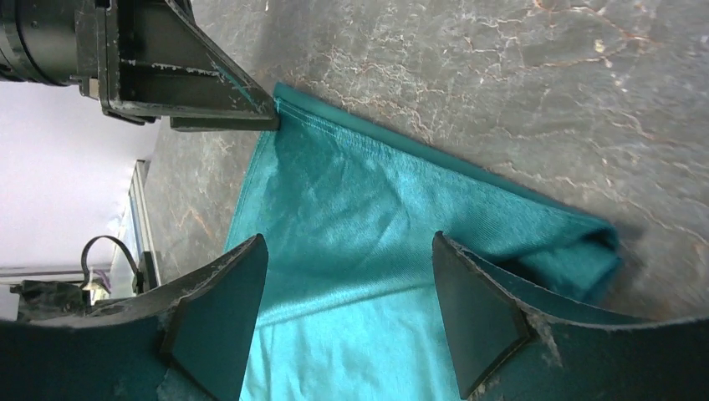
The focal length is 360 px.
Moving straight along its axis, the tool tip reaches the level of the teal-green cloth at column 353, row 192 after 5 centimetres.
